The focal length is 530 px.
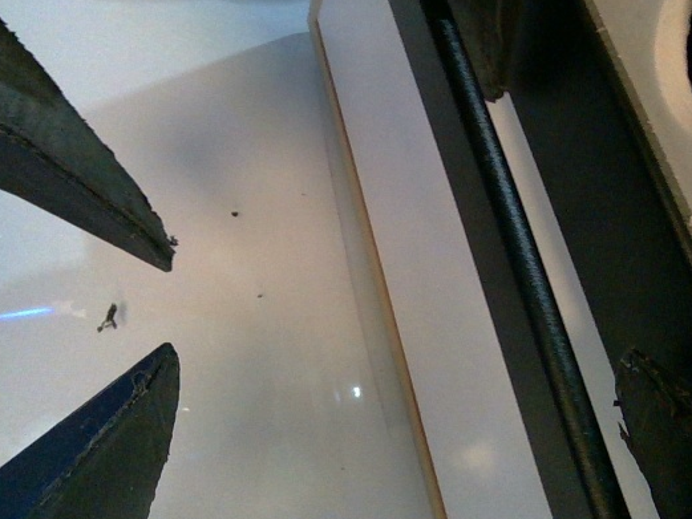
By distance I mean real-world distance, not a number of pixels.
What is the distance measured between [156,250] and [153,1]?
0.244 m

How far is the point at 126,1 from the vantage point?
0.286 meters

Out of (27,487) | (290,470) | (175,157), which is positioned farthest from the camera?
(175,157)

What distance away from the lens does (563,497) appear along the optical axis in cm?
8.7

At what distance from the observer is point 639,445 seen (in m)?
0.094

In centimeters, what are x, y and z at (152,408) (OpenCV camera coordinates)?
(-3.2, 2.5, 8.8)

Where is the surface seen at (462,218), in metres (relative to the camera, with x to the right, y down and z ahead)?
(0.023, -0.008, 0.105)

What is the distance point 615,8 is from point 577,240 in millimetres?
48

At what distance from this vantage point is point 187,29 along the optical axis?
0.951 ft

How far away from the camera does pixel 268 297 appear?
0.839ft

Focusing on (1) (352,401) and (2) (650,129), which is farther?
(1) (352,401)

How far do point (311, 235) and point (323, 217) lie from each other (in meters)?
0.012

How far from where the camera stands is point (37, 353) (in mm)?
226

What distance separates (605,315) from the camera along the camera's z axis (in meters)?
0.112

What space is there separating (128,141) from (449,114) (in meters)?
0.207

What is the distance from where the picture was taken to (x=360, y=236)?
274 mm

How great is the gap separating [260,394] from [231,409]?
0.046ft

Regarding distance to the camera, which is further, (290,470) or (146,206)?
(290,470)

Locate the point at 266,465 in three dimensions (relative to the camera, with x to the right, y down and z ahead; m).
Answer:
(-0.035, 0.090, 0.233)

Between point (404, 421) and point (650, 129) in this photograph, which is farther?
point (404, 421)

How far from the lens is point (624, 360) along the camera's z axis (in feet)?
0.325

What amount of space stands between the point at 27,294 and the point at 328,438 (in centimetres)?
14.8

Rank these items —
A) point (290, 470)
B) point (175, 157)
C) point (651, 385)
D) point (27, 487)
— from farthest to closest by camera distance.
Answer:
point (175, 157), point (290, 470), point (651, 385), point (27, 487)
